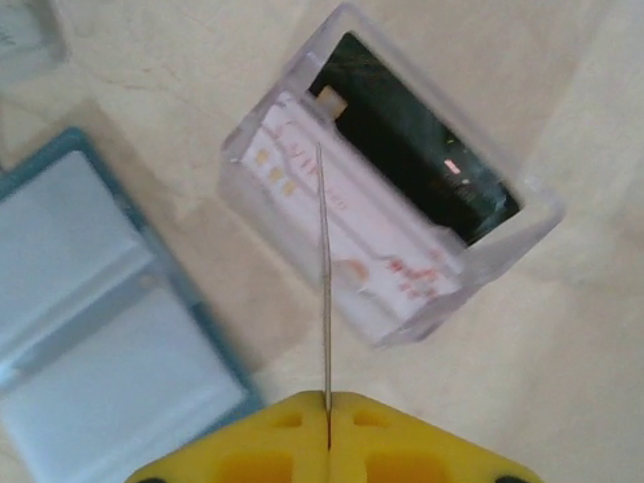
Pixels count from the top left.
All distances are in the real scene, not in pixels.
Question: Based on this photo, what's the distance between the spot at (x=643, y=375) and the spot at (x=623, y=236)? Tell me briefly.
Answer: About 0.062 m, straight-line.

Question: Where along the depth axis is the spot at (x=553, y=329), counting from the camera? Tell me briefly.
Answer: About 0.234 m.

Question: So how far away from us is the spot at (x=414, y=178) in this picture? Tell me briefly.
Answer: I'd estimate 0.181 m.

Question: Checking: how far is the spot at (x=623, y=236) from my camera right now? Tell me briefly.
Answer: Estimated at 0.232 m.

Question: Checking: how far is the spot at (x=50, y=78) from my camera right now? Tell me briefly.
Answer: Looks like 0.240 m.

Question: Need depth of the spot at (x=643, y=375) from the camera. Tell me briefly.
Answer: It's about 0.232 m away.

